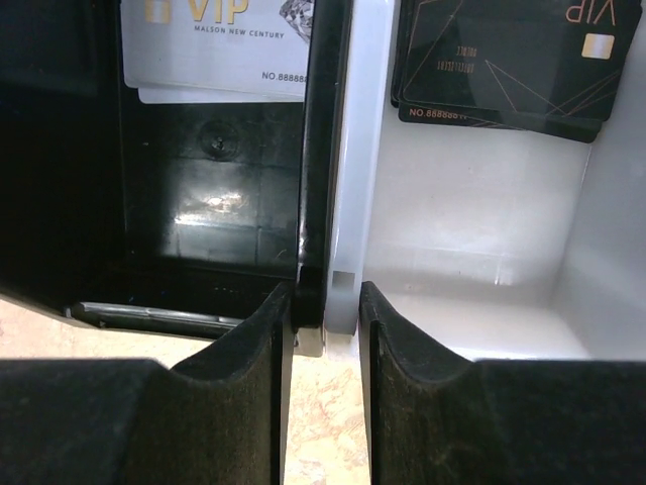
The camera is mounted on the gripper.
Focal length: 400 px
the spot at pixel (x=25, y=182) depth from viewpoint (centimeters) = 15.3
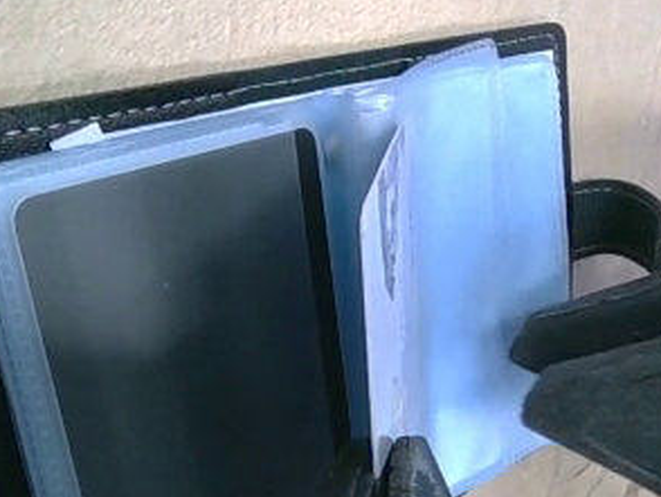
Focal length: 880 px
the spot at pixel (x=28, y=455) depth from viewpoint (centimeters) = 12.2
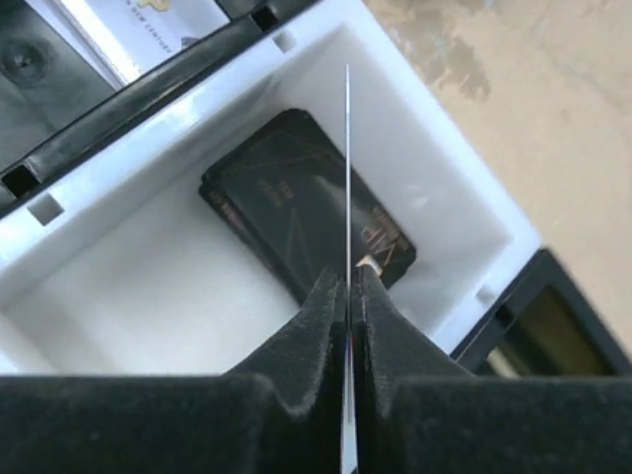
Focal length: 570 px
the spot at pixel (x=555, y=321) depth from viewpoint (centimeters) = 22.5
